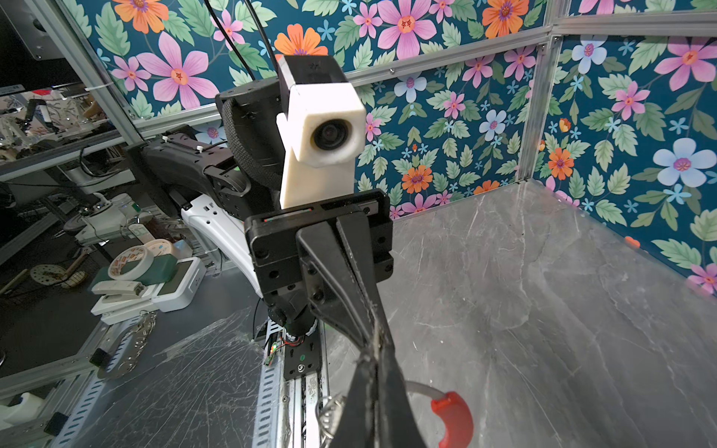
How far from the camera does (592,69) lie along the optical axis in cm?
58.9

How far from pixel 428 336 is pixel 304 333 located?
0.252m

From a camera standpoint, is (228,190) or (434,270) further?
(434,270)

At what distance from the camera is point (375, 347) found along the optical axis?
0.089 metres

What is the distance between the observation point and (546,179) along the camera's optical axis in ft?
2.630

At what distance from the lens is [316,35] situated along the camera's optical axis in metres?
0.555

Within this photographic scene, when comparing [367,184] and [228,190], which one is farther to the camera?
[367,184]

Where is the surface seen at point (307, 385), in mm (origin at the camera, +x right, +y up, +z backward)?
(-126, -291, -458)

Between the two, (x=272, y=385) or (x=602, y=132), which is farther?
(x=602, y=132)

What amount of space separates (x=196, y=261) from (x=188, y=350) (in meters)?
0.241

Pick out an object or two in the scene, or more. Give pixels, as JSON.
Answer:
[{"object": "keyring", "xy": [451, 420]}, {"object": "split ring", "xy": [329, 413]}]

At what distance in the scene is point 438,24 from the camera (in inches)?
23.51

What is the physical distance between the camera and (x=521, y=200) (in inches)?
29.66

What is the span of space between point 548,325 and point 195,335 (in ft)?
2.438

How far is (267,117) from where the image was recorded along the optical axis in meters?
0.190

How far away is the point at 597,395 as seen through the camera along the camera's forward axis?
1.247 feet

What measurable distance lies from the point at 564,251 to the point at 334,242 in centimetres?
64.2

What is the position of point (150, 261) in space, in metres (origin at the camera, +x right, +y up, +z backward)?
(-0.590, -0.112, -0.655)
